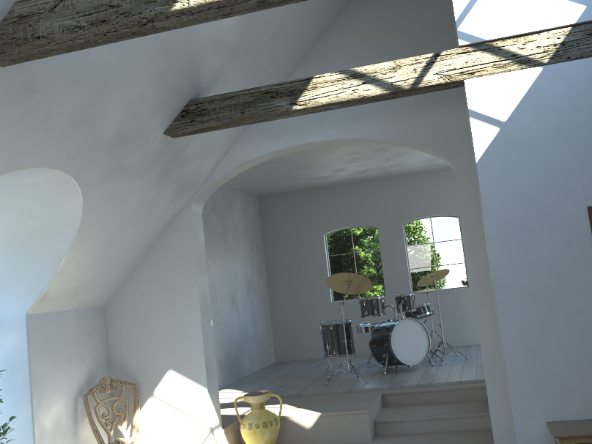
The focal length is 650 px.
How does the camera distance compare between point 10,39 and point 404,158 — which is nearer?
point 10,39

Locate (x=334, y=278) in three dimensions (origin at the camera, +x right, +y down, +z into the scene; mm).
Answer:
(512, 752, 8624)

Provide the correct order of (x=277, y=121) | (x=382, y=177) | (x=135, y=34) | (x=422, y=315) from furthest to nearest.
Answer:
(x=382, y=177) → (x=422, y=315) → (x=277, y=121) → (x=135, y=34)

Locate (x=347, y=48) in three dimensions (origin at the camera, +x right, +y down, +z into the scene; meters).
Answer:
(0.49, -1.64, 6.10)

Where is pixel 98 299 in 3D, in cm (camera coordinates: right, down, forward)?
(-191, 75, 639)

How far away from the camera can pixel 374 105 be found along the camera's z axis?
5999 mm

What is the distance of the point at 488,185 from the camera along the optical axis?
445 cm

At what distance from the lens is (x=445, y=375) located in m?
7.86

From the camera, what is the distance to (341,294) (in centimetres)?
1131

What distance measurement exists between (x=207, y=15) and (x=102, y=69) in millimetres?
1283

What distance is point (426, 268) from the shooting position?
10.9 metres

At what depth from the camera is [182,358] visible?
6.36 m

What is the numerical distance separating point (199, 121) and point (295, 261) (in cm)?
659

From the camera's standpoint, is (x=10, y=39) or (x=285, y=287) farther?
(x=285, y=287)

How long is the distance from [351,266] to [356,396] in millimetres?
4116

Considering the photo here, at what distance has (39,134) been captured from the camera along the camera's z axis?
4.06 metres

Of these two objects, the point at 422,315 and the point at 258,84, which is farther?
the point at 422,315

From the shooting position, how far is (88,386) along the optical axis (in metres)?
6.18

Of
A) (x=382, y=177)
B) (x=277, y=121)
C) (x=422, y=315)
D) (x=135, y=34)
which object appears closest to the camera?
(x=135, y=34)

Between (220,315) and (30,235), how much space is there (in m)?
4.40

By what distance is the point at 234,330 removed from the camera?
984cm

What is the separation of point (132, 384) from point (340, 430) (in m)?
2.12

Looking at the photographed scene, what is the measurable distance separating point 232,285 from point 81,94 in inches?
243
